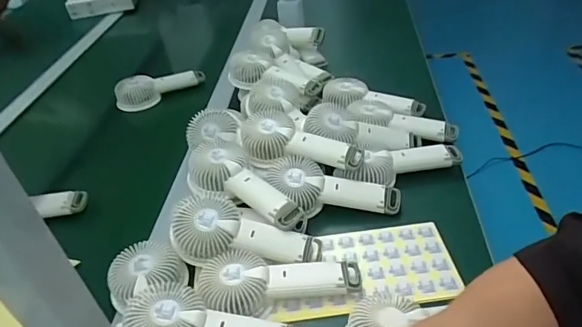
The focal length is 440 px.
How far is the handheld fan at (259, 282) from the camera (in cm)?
49.9
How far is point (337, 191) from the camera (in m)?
0.578
